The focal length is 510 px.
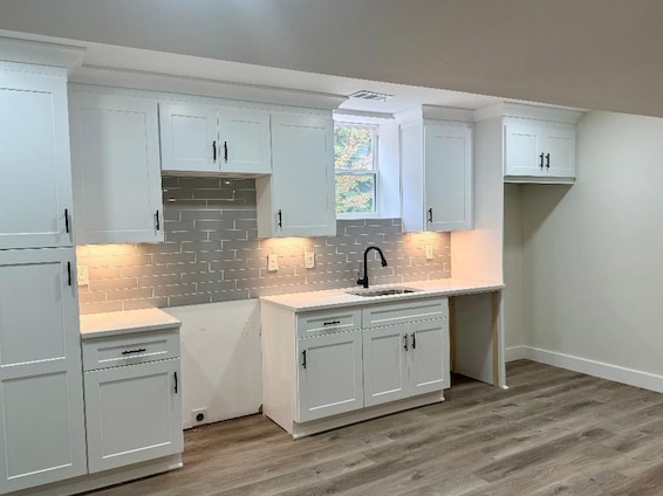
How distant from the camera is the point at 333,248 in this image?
4204mm

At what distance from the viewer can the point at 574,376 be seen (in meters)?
4.74

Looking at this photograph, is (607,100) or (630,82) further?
(607,100)

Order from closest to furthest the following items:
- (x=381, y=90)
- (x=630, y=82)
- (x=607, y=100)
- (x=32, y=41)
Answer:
(x=630, y=82) < (x=607, y=100) < (x=32, y=41) < (x=381, y=90)

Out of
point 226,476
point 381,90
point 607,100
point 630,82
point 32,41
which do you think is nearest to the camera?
point 630,82

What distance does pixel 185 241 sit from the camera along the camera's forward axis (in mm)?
3620

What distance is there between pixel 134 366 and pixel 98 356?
0.65 feet

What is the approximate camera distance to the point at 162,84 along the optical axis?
3.18 meters

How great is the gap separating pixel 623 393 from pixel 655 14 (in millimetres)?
3935

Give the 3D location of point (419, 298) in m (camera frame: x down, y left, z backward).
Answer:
(0.39, -0.68, -3.95)

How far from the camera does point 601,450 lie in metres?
3.21

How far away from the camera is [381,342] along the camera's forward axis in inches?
149

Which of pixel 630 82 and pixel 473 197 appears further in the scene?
pixel 473 197

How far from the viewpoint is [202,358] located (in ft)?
12.1

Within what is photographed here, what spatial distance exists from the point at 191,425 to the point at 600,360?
3587 millimetres

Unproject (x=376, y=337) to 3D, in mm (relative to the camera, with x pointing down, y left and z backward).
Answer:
(655, -328, -3751)

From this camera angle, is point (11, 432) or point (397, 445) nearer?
point (11, 432)

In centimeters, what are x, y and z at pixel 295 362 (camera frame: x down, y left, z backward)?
(77, 24, -343)

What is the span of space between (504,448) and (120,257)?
2778mm

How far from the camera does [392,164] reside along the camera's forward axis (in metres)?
4.49

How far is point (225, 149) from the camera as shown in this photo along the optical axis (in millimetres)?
3436

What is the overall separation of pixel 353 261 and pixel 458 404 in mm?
1417

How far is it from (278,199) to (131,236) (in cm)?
103
